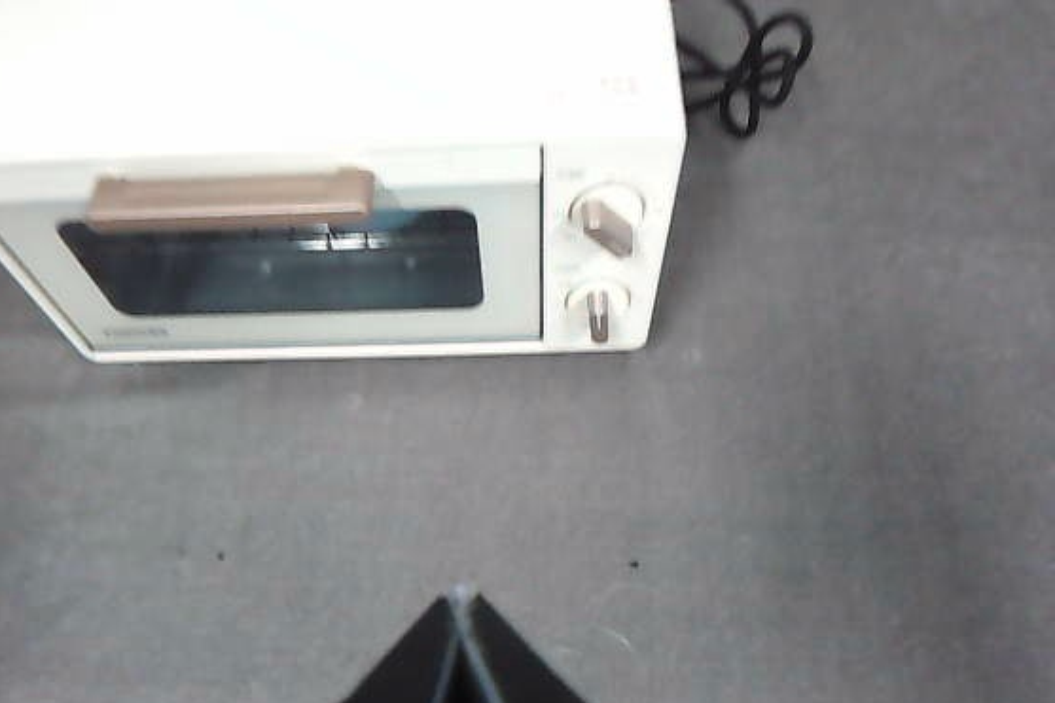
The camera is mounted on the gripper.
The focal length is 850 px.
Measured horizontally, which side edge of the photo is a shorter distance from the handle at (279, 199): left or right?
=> Left.
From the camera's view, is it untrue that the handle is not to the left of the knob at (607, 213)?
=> Yes.
